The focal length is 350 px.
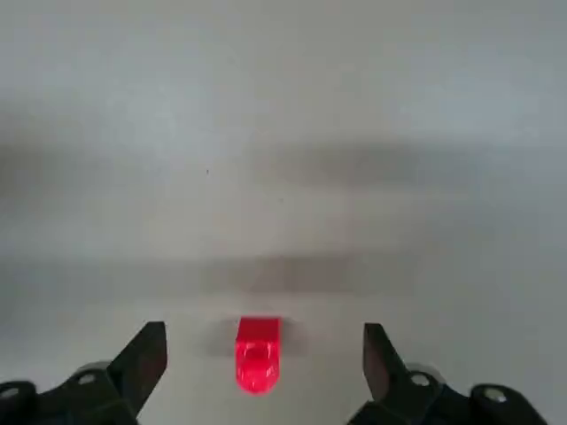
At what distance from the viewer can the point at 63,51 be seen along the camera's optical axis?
0.228 meters

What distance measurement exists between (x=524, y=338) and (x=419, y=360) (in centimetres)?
8.8

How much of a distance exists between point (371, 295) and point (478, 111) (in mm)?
156

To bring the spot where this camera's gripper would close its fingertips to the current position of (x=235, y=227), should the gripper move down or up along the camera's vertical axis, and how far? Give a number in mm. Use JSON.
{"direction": "up", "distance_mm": 43}

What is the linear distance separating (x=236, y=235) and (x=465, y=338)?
0.671 feet

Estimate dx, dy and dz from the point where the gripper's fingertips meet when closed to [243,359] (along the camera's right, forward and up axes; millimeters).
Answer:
(-21, 81, -47)

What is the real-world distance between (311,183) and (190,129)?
9.4 cm

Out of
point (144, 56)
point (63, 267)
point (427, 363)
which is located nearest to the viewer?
point (144, 56)

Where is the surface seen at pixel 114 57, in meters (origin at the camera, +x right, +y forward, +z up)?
(-0.115, 0.230, 0.108)

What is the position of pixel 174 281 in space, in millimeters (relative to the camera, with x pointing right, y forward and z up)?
(-85, 264, -49)

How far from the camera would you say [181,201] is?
0.251m

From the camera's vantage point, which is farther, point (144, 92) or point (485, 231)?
point (485, 231)

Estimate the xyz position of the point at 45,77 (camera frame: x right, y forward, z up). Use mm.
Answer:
(-163, 231, 95)

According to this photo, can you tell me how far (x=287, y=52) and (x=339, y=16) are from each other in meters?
0.042

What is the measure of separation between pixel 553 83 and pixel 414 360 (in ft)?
0.760

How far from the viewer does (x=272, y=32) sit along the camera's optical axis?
22.9 centimetres

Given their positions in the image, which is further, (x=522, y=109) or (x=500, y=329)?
(x=500, y=329)

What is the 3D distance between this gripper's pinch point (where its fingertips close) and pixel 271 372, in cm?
9.4

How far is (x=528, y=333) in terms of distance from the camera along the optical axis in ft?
0.918

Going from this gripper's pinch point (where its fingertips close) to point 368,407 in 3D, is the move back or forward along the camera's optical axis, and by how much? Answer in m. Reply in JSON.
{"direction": "back", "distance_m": 0.078}

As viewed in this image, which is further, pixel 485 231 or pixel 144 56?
pixel 485 231

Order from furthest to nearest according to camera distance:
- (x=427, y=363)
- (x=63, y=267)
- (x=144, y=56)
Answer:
(x=427, y=363)
(x=63, y=267)
(x=144, y=56)

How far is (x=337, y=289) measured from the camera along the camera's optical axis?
26.8 cm

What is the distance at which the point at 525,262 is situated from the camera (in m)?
0.267

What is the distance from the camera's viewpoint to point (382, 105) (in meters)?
0.240

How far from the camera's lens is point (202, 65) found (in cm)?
23.2

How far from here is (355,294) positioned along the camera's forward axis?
26.9cm
